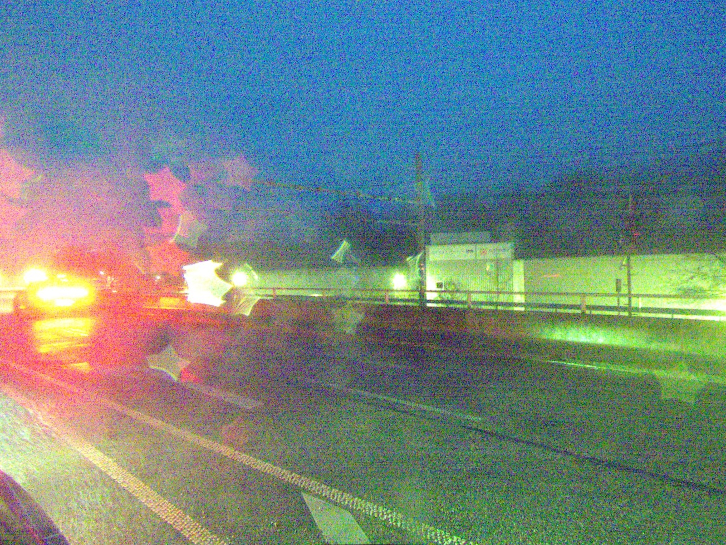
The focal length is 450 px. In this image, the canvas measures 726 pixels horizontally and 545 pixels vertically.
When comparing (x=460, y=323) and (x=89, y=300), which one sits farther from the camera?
(x=89, y=300)

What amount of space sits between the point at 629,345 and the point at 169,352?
8546 mm

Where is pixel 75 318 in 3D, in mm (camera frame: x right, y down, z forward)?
(-11959, 1862, 19157)

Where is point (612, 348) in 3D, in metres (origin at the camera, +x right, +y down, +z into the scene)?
(3.96, 1.16, 7.08)

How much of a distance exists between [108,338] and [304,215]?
1197 cm

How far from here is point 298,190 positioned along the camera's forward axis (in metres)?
22.4

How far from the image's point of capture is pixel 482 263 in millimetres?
49927

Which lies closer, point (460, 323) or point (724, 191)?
point (460, 323)

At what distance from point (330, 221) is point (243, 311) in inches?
416

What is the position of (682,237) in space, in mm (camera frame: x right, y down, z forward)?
(17046, -1793, 23696)

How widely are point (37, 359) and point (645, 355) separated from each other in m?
10.7

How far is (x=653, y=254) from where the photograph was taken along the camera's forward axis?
133 ft

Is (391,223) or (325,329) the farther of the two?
(391,223)

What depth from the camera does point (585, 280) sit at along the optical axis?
137 feet

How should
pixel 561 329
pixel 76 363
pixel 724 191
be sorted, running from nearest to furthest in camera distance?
pixel 561 329
pixel 76 363
pixel 724 191

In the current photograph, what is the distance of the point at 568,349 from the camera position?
7535 millimetres

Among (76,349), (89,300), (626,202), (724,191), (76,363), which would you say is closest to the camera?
(76,363)

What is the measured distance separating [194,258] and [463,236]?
43110mm

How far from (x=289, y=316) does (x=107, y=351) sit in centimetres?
460

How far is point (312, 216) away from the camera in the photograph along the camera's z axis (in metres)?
23.1

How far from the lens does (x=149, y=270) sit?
241ft

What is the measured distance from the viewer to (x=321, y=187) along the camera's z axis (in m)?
23.6

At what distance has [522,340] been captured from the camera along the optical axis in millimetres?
8065
